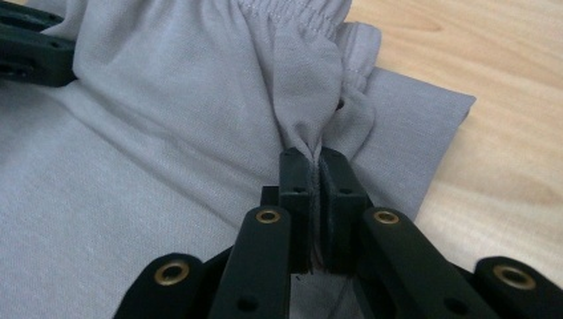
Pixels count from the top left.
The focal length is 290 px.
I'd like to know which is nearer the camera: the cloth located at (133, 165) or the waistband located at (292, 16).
The cloth.
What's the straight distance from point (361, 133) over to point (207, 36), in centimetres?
7.9cm.
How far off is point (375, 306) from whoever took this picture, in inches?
2.6in.
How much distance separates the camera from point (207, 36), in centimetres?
12.6cm.
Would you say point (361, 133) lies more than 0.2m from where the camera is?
No.
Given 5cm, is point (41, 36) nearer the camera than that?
No.
